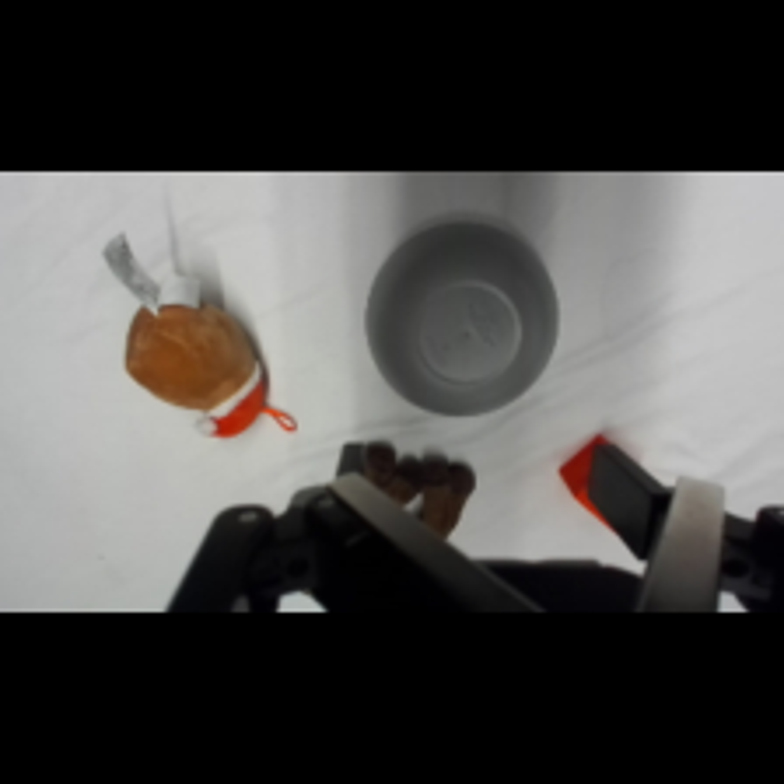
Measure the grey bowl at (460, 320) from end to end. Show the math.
Real size ≈ 16.1 cm
Edge pixels: (463, 222), (463, 414)
Apparent size = 414 - 222 = 192 px
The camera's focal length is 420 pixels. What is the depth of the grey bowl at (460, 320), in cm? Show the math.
Depth = focal length * real size / apparent size = 420 * 16.1 / 192 = 35.2 cm
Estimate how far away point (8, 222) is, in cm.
38.8
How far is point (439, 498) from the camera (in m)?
0.410
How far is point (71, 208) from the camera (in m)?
0.382
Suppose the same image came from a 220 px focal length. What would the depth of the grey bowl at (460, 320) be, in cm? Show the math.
Depth = focal length * real size / apparent size = 220 * 16.1 / 192 = 18.4 cm
